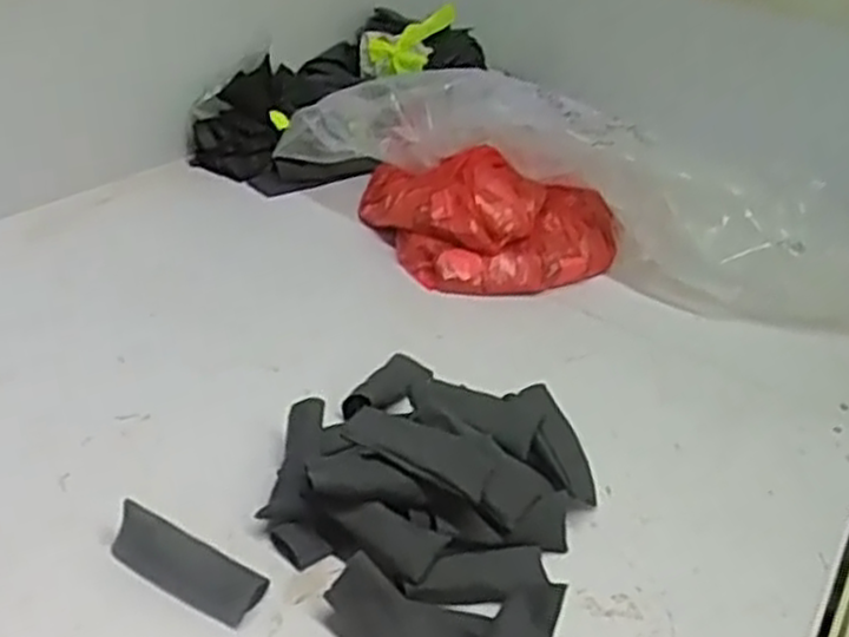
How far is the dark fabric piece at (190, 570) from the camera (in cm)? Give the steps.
Edges: (121, 521), (258, 601)
Real size ≈ 10.2 cm
Apparent size = √((258 - 121)² + (601 - 521)²) = 159 px
Focal length ≈ 890 px
Depth = focal length · real size / apparent size = 890 · 10.2 / 159 = 57.1 cm
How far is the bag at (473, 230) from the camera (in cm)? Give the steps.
Edges: (360, 219), (609, 207)
Real size ≈ 28.4 cm
Apparent size = √((609 - 360)² + (219 - 207)²) = 249 px
Depth = focal length · real size / apparent size = 890 · 28.4 / 249 = 101.5 cm
